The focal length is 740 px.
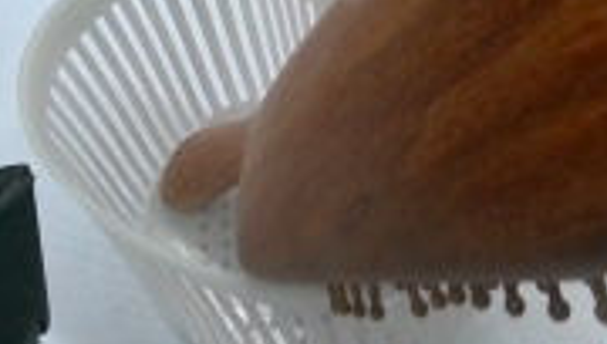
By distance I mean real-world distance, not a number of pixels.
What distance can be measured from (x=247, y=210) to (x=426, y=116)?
6.5cm

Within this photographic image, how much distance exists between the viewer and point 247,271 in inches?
5.97

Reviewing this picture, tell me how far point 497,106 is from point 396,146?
0.81 inches

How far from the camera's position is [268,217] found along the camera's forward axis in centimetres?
13.8

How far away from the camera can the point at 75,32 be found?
216 mm

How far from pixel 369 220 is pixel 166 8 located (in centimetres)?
15.8

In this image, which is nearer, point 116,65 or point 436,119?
point 436,119

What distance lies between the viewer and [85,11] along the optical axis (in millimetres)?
217

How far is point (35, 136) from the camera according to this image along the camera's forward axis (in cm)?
18.3

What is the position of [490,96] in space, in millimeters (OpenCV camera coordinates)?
(20, -8, 79)

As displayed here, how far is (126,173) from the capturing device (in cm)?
24.8

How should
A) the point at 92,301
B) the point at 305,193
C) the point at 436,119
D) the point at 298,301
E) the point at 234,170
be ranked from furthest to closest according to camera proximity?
the point at 92,301, the point at 234,170, the point at 298,301, the point at 305,193, the point at 436,119

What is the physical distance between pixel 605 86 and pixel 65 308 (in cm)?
23.5

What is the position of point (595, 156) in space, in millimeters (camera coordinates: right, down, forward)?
(26, -1, 64)

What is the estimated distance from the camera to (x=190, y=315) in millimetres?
209

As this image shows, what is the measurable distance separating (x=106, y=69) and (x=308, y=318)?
105mm

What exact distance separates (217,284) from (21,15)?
247 millimetres

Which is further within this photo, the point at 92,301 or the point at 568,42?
the point at 92,301

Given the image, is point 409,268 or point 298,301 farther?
point 298,301

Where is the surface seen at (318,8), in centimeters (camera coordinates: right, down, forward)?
(0.5, -4.9, 21.9)

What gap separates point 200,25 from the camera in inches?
9.65

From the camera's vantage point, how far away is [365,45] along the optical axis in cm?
11.8

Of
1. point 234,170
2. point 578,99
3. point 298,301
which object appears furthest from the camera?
point 234,170
